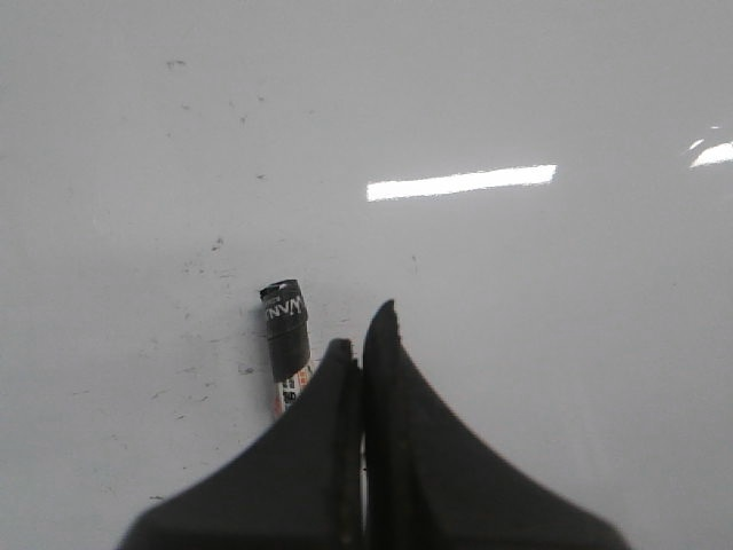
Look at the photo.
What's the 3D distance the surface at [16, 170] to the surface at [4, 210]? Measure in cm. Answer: Approximately 2.1 centimetres.
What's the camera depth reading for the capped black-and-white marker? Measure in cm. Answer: Approximately 26.3 centimetres.
